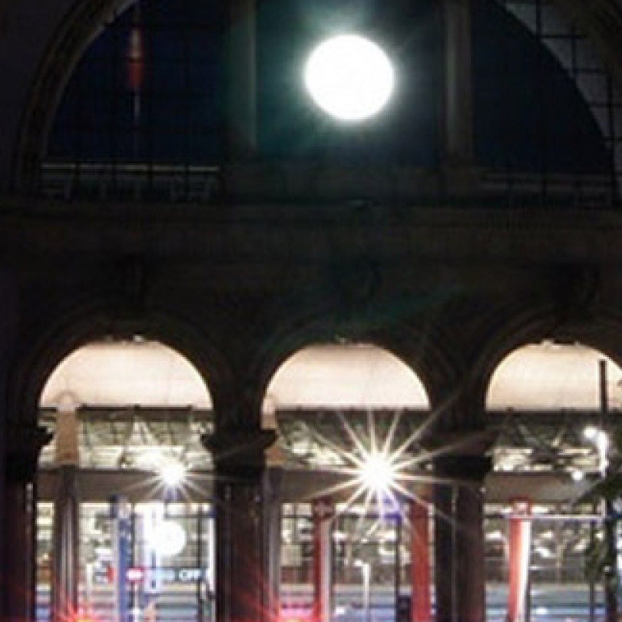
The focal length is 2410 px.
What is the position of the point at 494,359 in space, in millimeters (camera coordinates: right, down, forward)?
(3571, 939, 47087)

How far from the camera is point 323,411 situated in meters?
77.1

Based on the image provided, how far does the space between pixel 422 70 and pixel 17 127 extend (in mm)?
8488

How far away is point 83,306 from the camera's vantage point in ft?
151

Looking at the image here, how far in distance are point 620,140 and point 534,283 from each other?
408 centimetres

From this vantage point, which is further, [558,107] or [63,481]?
[63,481]

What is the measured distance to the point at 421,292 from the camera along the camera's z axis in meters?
47.0

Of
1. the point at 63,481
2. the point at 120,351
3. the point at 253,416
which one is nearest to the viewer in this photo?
the point at 253,416

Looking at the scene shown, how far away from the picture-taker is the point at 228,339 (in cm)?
4658

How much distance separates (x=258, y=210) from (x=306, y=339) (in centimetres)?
267

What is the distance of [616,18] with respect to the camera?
48673 mm

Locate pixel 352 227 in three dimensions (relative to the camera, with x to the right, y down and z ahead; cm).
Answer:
(81, -160, 4647)

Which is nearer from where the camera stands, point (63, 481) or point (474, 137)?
point (474, 137)

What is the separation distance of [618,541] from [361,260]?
104 ft

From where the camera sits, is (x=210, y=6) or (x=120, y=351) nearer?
(x=210, y=6)

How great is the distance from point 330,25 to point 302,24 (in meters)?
0.57

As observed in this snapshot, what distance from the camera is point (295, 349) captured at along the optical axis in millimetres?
47027

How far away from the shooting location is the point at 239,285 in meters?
46.6

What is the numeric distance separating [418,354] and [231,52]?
276 inches

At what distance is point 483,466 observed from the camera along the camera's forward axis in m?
46.6

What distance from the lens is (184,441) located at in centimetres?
7971

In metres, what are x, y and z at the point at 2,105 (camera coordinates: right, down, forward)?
(-5.97, -3.97, 46.38)

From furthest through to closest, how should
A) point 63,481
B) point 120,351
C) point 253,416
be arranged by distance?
point 63,481 > point 120,351 > point 253,416
